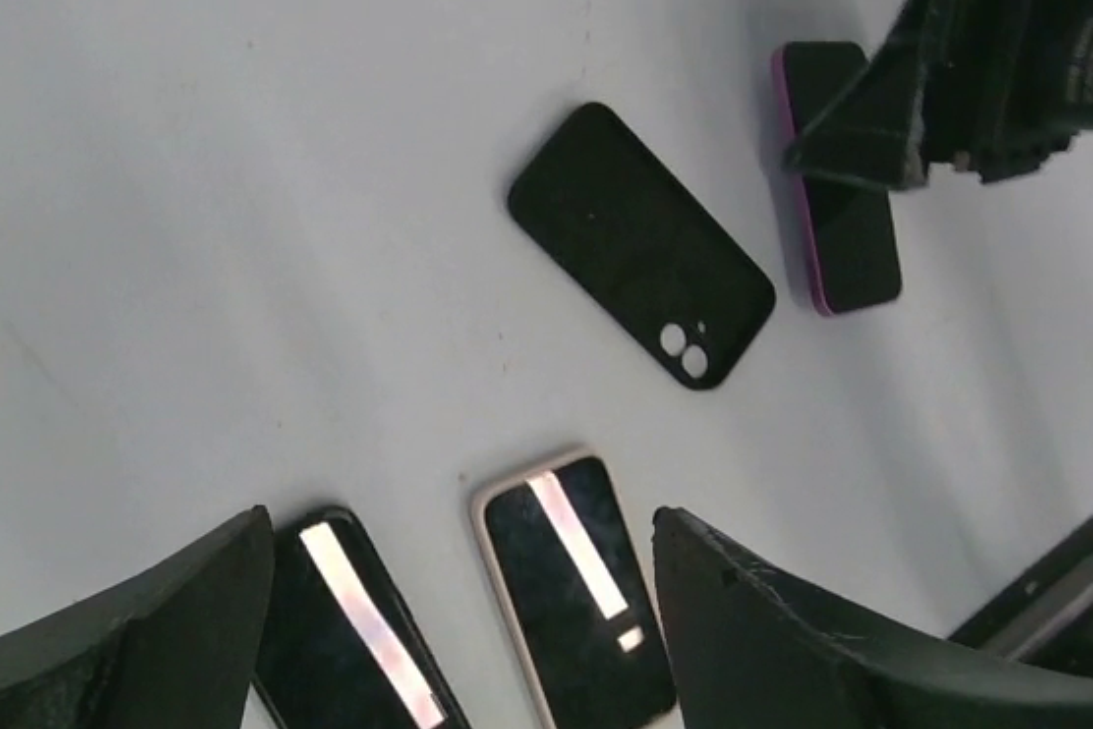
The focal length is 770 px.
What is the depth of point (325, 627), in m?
0.341
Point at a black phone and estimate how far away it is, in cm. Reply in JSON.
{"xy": [596, 199], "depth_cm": 38.3}
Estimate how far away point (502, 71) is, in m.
0.371
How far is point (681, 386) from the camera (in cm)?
40.6
